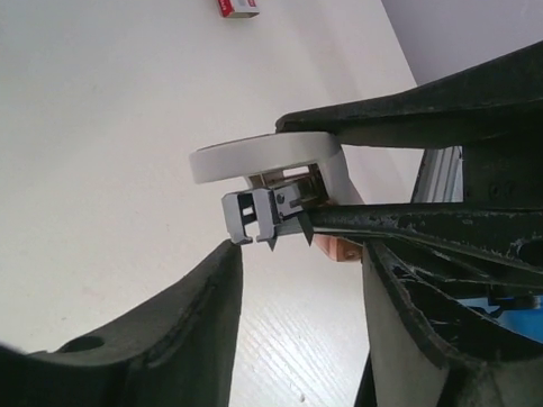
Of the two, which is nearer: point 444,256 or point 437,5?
point 444,256

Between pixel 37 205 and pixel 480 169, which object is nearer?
pixel 480 169

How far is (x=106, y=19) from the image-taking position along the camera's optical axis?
284 millimetres

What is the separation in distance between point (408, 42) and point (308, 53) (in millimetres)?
332

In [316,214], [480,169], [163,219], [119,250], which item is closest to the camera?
[316,214]

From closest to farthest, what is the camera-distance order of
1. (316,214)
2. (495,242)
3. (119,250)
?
(495,242) < (316,214) < (119,250)

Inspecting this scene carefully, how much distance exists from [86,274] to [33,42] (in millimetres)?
118

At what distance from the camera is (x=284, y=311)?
0.37 metres

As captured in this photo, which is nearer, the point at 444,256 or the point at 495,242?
the point at 495,242

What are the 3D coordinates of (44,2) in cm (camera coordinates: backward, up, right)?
(-25.4, 10.3, -11.6)

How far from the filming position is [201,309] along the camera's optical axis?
0.302 feet

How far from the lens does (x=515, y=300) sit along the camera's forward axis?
0.52 meters

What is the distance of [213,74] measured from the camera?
1.144 ft

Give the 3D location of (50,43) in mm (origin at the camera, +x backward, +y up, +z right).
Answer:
(-254, 82, -112)

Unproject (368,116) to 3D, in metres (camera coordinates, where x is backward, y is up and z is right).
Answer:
(-0.147, 0.027, 0.030)

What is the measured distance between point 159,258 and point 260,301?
9.3 cm

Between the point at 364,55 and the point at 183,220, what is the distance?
1.217 feet

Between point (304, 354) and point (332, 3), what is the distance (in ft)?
1.22

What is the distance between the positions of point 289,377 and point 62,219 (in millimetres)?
201

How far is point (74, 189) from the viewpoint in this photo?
0.823 feet

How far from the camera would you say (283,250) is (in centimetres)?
38.0

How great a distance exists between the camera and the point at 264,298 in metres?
0.35

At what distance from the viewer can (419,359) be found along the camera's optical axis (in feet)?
0.22
